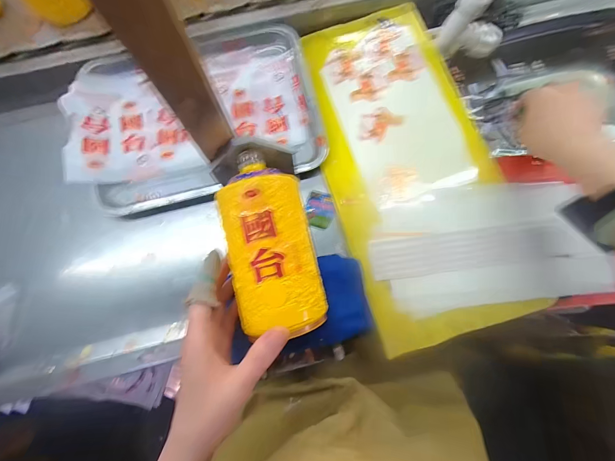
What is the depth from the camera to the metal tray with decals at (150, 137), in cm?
42.3
